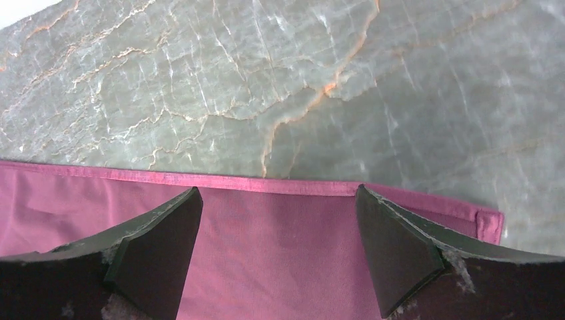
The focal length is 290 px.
[request] Depth estimate for the spot at pixel x=76, y=134, please. Reply in plain English.
[reply] 24.9 centimeters or so.
[request] The spot at pixel x=75, y=211 vs the spot at pixel x=539, y=210: is the first one nearer the camera? True or false?
[reply] False
[request] Say how far the spot at pixel x=247, y=39 is from the spot at pixel x=75, y=211. Reply in plain English.
[reply] Just about 21.4 centimeters.
[request] what is distance between the spot at pixel x=440, y=91 and the spot at pixel x=273, y=61
Reply in plain English.
[reply] It's about 9.3 centimeters.
